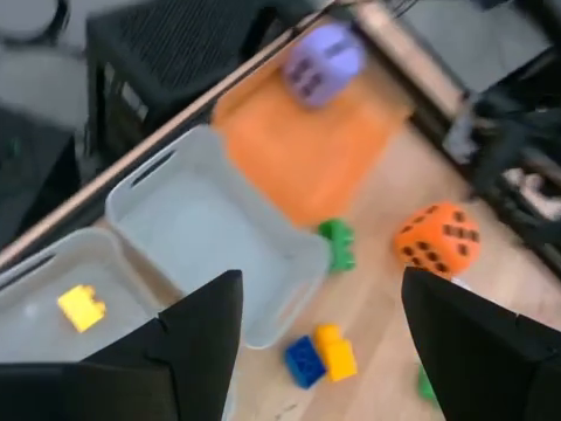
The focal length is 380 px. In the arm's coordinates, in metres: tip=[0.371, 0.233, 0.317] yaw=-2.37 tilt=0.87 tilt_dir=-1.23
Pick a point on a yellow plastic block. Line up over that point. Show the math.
Yellow plastic block: at (84, 310)
Spot straight below the gripper: (156, 353)
Gap right in the image ≈ -0.068 m
Gap up in the image ≈ 0.025 m
Image right, in the arm's axes = (cos(yaw), sin(yaw)) = (cos(-2.37), sin(-2.37)) = (-0.717, -0.697)
Image up, in the arm's axes = (-sin(yaw), cos(yaw)) = (0.697, -0.717)
Move = gap right × image right + gap up × image up = -0.068 × (-0.717, -0.697) + 0.025 × (0.697, -0.717) = (0.066, 0.029) m
New position = tip + move = (0.371, 0.233) + (0.066, 0.029) = (0.437, 0.262) m
Distance to move = √(0.066² + 0.029²) = 0.072 m
Already lined up (within 0.02 m)? 0.072 ≥ 0.02, so no
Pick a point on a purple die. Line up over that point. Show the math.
Purple die: at (327, 54)
Spot straight below the gripper: (156, 353)
Gap right in the image ≈ 0.149 m
Gap up in the image ≈ 0.361 m
Image right, in the arm's axes = (cos(yaw), sin(yaw)) = (cos(-2.37), sin(-2.37)) = (-0.717, -0.697)
Image up, in the arm's axes = (-sin(yaw), cos(yaw)) = (0.697, -0.717)
Move = gap right × image right + gap up × image up = 0.149 × (-0.717, -0.697) + 0.361 × (0.697, -0.717) = (0.145, -0.363) m
New position = tip + move = (0.371, 0.233) + (0.145, -0.363) = (0.516, -0.130) m
Distance to move = √(0.145² + (-0.363)²) = 0.391 m
Already lined up (within 0.02 m)? 0.391 ≥ 0.02, so no
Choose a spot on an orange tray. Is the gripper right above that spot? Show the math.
Orange tray: at (304, 151)
Spot straight below the gripper: (156, 353)
Gap right in the image ≈ 0.160 m
Gap up in the image ≈ 0.267 m
Image right, in the arm's axes = (cos(yaw), sin(yaw)) = (cos(-2.37), sin(-2.37)) = (-0.717, -0.697)
Image up, in the arm's axes = (-sin(yaw), cos(yaw)) = (0.697, -0.717)
Move = gap right × image right + gap up × image up = 0.160 × (-0.717, -0.697) + 0.267 × (0.697, -0.717) = (0.071, -0.303) m
New position = tip + move = (0.371, 0.233) + (0.071, -0.303) = (0.442, -0.070) m
Distance to move = √(0.071² + (-0.303)²) = 0.311 m
Lined up (within 0.02 m)? 0.311 ≥ 0.02, so no
